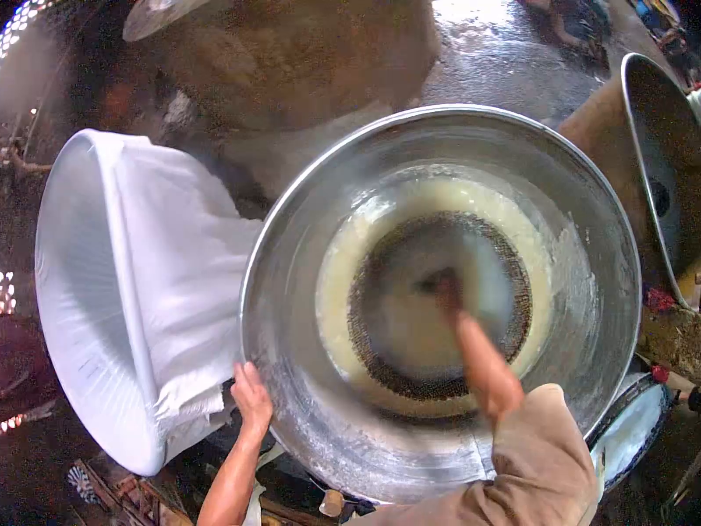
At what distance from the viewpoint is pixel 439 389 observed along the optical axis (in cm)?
71.6

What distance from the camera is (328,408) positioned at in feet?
2.027

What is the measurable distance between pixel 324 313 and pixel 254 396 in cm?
42.3

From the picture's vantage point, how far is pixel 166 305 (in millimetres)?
339

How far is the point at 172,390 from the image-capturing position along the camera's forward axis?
323 millimetres

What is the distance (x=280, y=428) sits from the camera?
437 mm

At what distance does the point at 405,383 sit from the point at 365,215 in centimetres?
50.8

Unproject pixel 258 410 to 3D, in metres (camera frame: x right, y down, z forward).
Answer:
(-0.158, 0.254, 0.396)

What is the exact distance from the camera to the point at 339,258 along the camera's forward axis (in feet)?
2.609

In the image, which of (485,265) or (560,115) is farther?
(560,115)

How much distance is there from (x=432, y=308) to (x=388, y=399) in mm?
296

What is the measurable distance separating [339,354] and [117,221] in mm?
673

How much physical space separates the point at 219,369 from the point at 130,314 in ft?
0.702

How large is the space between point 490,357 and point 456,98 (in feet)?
3.724

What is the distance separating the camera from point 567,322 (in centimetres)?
55.1

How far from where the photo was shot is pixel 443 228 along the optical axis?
2.269 ft

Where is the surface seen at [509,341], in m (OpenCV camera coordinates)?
(0.471, 0.230, 0.676)

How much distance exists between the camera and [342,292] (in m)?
0.792

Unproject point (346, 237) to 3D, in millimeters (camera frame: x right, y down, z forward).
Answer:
(-11, -74, 793)
